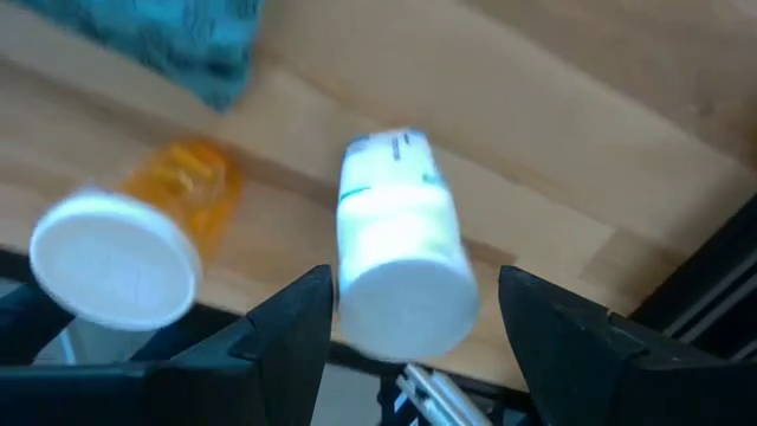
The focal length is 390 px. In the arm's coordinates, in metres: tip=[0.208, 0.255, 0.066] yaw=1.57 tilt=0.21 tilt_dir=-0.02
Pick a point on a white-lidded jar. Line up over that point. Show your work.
White-lidded jar: pixel (408, 289)
Going straight down, the gripper lands at: (422, 278)
Offset right in the picture ≈ -0.004 m
Offset up in the picture ≈ 0.002 m
Picture right, in the arm's axes = (cos(yaw), sin(yaw)) = (cos(1.57), sin(1.57)) = (0.001, 1.000)
Picture up, in the arm's axes = (-sin(yaw), cos(yaw)) = (-1.000, 0.001)
Move = offset right * picture right + offset up * picture up = -0.004 * (0.001, 1.000) + 0.002 * (-1.000, 0.001) = (-0.002, -0.004) m
Goal = tip + move = (0.208, 0.255) + (-0.002, -0.004) = (0.206, 0.251) m
Distance to move = sqrt((-0.002)^2 + (-0.004)^2) = 0.004 m
Already lined up (within 0.02 m)? 0.004 < 0.02, so yes
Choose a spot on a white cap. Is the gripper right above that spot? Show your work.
White cap: pixel (116, 265)
Going straight down, the gripper lands at: (422, 278)
Offset right in the picture ≈ -0.090 m
Offset up in the picture ≈ 0.000 m
Picture right, in the arm's axes = (cos(yaw), sin(yaw)) = (cos(1.57), sin(1.57)) = (0.001, 1.000)
Picture up, in the arm's axes = (-sin(yaw), cos(yaw)) = (-1.000, 0.001)
Move = offset right * picture right + offset up * picture up = -0.090 * (0.001, 1.000) + 0.000 * (-1.000, 0.001) = (0.000, -0.090) m
Goal = tip + move = (0.208, 0.255) + (0.000, -0.090) = (0.208, 0.165) m
Distance to move = sqrt(0.000^2 + (-0.090)^2) = 0.090 m
Lined up (within 0.02 m)? 0.090 >= 0.02, so no
